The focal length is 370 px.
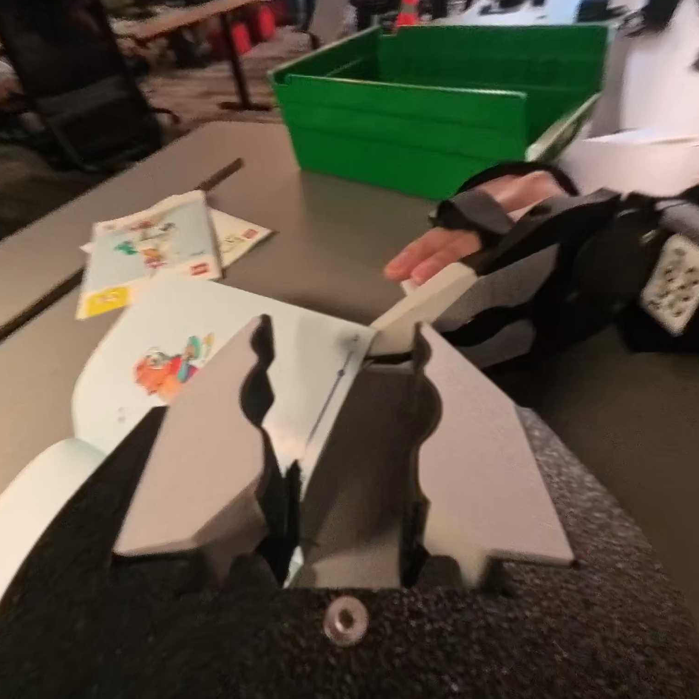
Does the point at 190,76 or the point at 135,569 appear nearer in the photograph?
the point at 135,569

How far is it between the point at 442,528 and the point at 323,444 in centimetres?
8.9

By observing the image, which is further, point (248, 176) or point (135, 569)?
point (248, 176)

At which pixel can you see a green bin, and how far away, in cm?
(407, 130), 35.6 cm

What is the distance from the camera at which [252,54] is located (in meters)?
4.702

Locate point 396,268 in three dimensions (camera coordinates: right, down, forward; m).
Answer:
(0.023, -0.040, 0.186)

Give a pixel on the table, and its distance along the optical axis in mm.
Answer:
(330, 226), 383 mm

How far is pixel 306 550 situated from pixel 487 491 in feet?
0.461

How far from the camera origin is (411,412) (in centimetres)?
22.9

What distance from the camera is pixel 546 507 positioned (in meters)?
0.068

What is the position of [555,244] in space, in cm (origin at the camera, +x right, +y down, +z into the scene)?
(8.9, -4.5, 16.4)

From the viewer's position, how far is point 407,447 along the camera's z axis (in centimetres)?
21.4

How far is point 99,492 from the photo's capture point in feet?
0.225

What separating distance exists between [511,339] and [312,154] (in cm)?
36.9

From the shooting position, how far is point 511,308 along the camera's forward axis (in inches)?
7.42

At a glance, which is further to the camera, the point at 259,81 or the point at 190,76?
the point at 190,76

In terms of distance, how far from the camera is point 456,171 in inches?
14.06

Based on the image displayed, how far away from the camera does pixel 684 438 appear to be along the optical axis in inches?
7.98

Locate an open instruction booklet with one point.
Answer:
(196, 351)

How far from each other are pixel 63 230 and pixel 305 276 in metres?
0.326
